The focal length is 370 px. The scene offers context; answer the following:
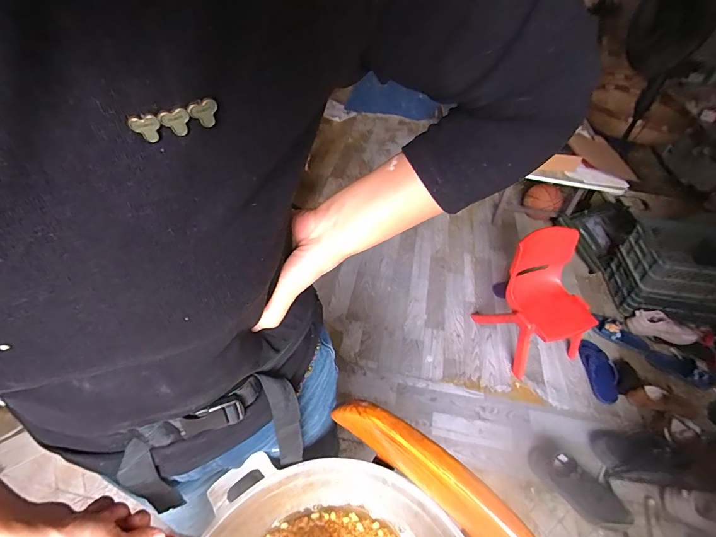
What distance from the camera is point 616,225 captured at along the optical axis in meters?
2.03

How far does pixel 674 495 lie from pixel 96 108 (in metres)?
1.65

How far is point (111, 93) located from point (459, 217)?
220.9 centimetres

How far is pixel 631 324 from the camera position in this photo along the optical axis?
5.402ft

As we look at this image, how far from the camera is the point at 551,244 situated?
1.47m

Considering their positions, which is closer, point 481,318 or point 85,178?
point 85,178

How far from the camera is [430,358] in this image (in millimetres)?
1523

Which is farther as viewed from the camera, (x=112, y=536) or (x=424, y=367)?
(x=424, y=367)

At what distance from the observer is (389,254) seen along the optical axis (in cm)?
196.0

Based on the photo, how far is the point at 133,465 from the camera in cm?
33.9

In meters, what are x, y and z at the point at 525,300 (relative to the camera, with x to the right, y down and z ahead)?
(0.629, 0.119, 1.374)

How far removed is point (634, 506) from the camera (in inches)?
45.30

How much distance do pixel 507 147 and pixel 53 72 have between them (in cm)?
27.7

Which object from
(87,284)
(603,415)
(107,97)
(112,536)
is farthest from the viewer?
(603,415)

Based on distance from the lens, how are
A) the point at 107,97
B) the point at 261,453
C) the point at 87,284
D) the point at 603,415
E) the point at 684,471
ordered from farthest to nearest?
the point at 603,415, the point at 684,471, the point at 261,453, the point at 87,284, the point at 107,97

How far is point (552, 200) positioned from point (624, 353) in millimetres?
898

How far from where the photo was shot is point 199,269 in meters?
0.20

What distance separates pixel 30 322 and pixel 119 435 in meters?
0.19

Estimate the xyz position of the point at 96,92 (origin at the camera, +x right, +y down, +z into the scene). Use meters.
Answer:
(-0.101, -0.068, 0.142)

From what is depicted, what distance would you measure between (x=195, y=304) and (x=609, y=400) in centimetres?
167.7

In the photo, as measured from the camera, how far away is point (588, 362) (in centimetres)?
150.1

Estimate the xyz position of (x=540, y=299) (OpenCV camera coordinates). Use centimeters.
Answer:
(68.2, 11.7, 137.1)
